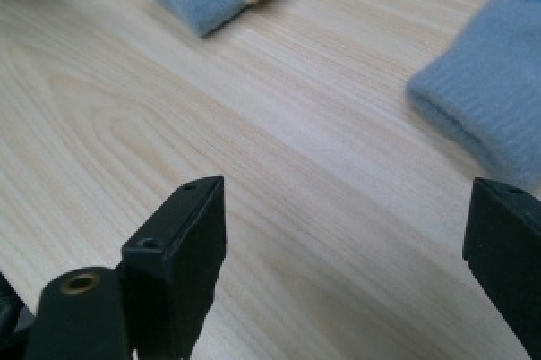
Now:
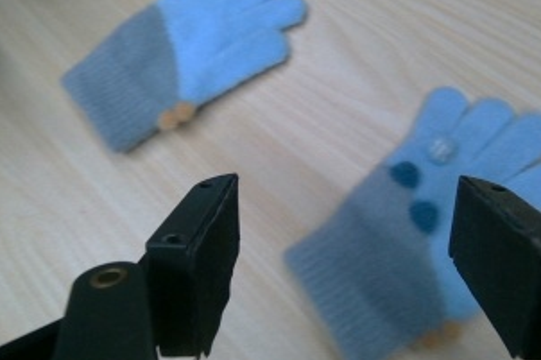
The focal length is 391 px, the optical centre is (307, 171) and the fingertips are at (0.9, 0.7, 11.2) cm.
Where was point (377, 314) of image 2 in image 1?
[535, 119]
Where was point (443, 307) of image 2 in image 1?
out of view
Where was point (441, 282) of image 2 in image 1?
out of view
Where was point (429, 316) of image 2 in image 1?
out of view
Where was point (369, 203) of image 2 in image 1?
[496, 22]
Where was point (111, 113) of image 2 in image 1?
out of view
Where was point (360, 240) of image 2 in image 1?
[496, 54]
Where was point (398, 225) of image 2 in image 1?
[534, 37]
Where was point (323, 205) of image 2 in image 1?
[434, 50]
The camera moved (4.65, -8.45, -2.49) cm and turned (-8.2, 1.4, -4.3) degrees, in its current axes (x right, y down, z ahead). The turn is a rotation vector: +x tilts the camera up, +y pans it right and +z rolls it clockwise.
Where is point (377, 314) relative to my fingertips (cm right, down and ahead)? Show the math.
In image 1: (535, 119)
Lens distortion: small
Corrected for the turn = (535, 119) rotated by (8.2, -1.4, 4.3) degrees = (534, 79)
Disparity in y = 79 - 314 = -235 px
Pixels from centre = 79 - 171 = -92 px
Depth = (focal length * move down - pixels from centre * move ahead) / disparity = (391 * (-8.45) - (-92) * (-2.49)) / (-235) = (-3303.95 - 229.08) / (-235) = -3533.03 / (-235) = 15.0 cm
Right of the camera = (x - centre x) * depth / focal length = (377 - 307) * 15.0 / 391 = 2.7 cm
Down from the camera = (y - centre y) * depth / focal length = (314 - 171) * 15.0 / 391 = 5.5 cm
Offset = (right, down, depth) - fingertips = (2.7, 5.5, 15.0) - (0.9, 0.7, 11.2) = (1.8, 4.8, 3.8) cm
Between the fingers? no
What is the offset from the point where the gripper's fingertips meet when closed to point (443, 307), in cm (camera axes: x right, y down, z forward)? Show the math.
In image 1: out of view, so can't triangulate
Depth by eye ~ 15.0 cm
Right of the camera = (x - centre x) * depth / focal length = (443 - 307) * 15.0 / 391 = 5.2 cm
Down from the camera = (y - centre y) * depth / focal length = (307 - 171) * 15.0 / 391 = 5.2 cm
Offset = (right, down, depth) - fingertips = (5.2, 5.2, 15.0) - (0.9, 0.7, 11.2) = (4.3, 4.5, 3.8) cm
Between the fingers? no
